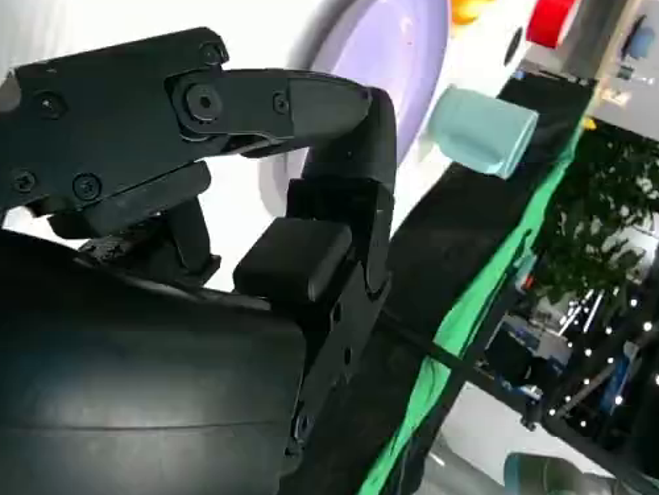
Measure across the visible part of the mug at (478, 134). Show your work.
Actual size ≈ 8.0 cm
Endpoints: (467, 168), (491, 96)
Apparent size = √((491 - 467)² + (168 - 96)²) = 76 px
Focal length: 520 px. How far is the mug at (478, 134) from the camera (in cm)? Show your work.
Distance from the camera = focal length · actual size / apparent size = 520 · 8.0 / 76 = 54.7 cm
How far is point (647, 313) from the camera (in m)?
4.622
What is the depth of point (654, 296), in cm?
452.4
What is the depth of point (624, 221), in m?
4.140
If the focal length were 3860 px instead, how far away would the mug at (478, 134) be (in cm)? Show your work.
Distance from the camera = focal length · actual size / apparent size = 3860 · 8.0 / 76 = 406.3 cm
